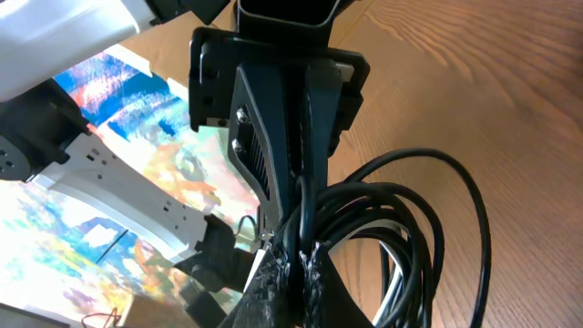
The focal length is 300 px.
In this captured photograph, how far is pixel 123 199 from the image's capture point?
34.2 centimetres

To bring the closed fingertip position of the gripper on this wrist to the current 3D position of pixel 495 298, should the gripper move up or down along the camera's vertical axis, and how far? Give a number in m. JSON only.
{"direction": "down", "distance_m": 0.073}

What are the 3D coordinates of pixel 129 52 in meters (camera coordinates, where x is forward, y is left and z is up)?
(0.810, 0.439, 0.304)

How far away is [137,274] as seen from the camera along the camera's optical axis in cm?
135.6

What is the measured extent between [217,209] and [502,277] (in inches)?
40.38

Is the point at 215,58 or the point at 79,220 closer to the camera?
the point at 215,58

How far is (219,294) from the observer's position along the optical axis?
0.462 m

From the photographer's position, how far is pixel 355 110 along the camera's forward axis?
187mm

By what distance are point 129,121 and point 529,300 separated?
100.4 centimetres

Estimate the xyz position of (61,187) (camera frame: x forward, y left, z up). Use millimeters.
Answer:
(309, 240, -26)

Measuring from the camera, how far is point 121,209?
0.344 metres

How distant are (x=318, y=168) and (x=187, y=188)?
40.83 inches

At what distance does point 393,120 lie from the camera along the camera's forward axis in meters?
0.450

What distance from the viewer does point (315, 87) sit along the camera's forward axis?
0.472 ft

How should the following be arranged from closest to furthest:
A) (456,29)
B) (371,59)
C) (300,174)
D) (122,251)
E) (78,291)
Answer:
(300,174)
(456,29)
(371,59)
(122,251)
(78,291)

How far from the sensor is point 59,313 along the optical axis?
4.793 ft

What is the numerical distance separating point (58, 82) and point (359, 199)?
1.029 metres

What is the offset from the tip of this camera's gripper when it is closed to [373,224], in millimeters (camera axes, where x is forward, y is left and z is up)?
(25, -35, 10)

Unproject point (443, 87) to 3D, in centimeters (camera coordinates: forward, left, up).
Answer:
(39.8, -20.9, 10.2)

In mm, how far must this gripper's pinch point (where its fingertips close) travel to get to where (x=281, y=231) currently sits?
14

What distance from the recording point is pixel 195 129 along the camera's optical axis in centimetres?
18.8

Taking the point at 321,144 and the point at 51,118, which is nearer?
the point at 321,144

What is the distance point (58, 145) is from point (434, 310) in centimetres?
40.2

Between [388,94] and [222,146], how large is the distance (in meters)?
0.638

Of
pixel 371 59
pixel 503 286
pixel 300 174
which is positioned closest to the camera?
pixel 300 174

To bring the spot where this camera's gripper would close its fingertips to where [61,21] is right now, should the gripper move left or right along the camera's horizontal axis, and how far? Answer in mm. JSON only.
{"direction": "left", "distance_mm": 163}

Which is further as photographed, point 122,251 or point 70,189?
point 122,251
